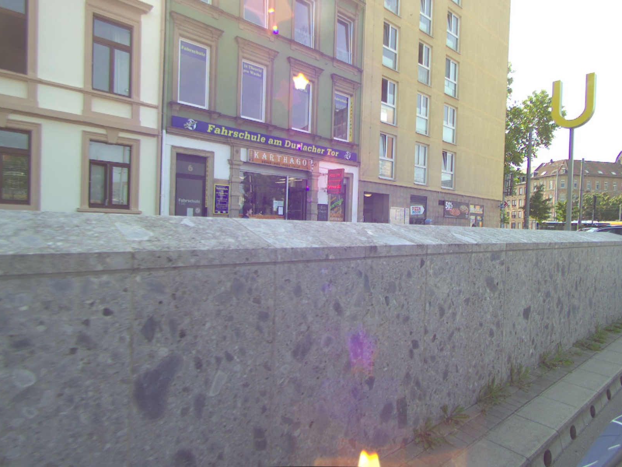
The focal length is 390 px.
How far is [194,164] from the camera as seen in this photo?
525 inches

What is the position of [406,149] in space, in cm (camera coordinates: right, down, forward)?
(506, -429, 2032)

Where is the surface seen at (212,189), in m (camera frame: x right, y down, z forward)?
(-3.46, -1.49, 13.54)

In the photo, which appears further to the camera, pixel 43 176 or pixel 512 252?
pixel 43 176

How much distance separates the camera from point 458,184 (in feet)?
78.4

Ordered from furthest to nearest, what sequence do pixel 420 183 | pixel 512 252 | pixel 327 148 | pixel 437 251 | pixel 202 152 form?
pixel 420 183 → pixel 327 148 → pixel 202 152 → pixel 512 252 → pixel 437 251

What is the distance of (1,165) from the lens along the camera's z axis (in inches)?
394

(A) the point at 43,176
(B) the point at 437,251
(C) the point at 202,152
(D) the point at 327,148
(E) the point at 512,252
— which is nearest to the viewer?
(B) the point at 437,251

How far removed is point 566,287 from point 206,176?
456 inches

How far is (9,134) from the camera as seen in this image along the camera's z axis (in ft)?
33.0

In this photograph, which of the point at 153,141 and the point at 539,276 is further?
the point at 153,141

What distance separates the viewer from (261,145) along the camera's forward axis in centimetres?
1452

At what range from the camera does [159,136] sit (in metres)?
12.2

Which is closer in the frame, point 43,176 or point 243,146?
point 43,176

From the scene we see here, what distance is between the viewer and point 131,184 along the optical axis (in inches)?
467

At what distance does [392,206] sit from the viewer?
19.9 m

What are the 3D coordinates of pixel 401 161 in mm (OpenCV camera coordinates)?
(4765, -3635, 20122)

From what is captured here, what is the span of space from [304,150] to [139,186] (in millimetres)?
6503

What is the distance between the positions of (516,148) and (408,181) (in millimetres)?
28025

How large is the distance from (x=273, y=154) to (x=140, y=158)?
4.83 metres

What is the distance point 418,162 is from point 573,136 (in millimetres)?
13406

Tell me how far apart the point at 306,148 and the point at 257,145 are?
7.81ft

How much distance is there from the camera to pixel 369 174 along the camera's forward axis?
18.6 meters
